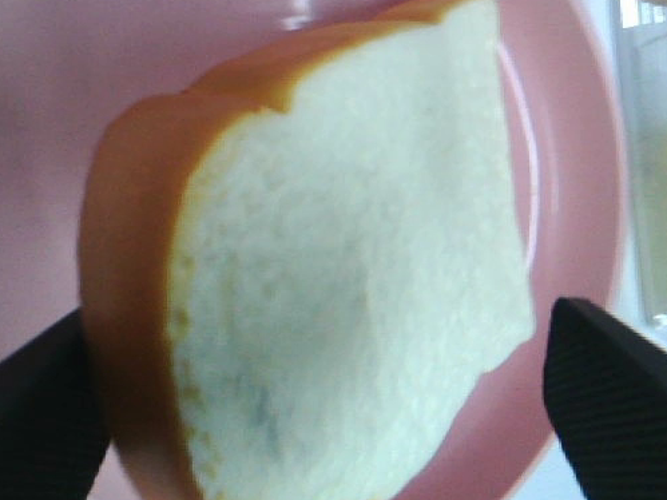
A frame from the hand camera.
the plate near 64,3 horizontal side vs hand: Left
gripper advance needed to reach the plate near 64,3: 5.6 centimeters
